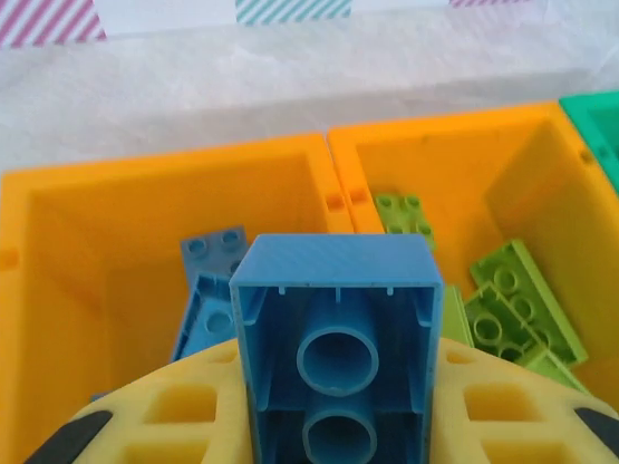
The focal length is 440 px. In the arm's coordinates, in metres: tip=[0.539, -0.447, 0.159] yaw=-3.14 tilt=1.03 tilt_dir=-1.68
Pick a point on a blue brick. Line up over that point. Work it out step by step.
Blue brick: pixel (337, 319)
Spot straight below the gripper: (342, 363)
Error right in the image ≈ -0.007 m
Error up in the image ≈ -0.001 m
Image right, in the arm's axes = (cos(yaw), sin(yaw)) = (cos(-3.14), sin(-3.14)) = (-1.000, -0.002)
Image up, in the arm's axes = (-sin(yaw), cos(yaw)) = (0.002, -1.000)
Move = error right × image right + error up × image up = -0.007 × (-1.000, -0.002) + (-0.001) × (0.002, -1.000) = (0.007, 0.001) m
Target = tip + move = (0.539, -0.447) + (0.007, 0.001) = (0.546, -0.446) m
Length of the move = √(0.007² + 0.001²) = 0.007 m
Lined up already (within 0.02 m)? 0.007 < 0.02, so yes
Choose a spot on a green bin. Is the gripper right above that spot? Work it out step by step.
Green bin: pixel (612, 119)
Spot straight below the gripper: (342, 363)
Error right in the image ≈ 0.155 m
Error up in the image ≈ 0.137 m
Image right, in the arm's axes = (cos(yaw), sin(yaw)) = (cos(-3.14), sin(-3.14)) = (-1.000, -0.002)
Image up, in the arm's axes = (-sin(yaw), cos(yaw)) = (0.002, -1.000)
Move = error right × image right + error up × image up = 0.155 × (-1.000, -0.002) + 0.137 × (0.002, -1.000) = (-0.155, -0.137) m
Target = tip + move = (0.539, -0.447) + (-0.155, -0.137) = (0.384, -0.584) m
Length of the move = √((-0.155)² + (-0.137)²) = 0.207 m
Lined up (within 0.02 m)? 0.207 ≥ 0.02, so no
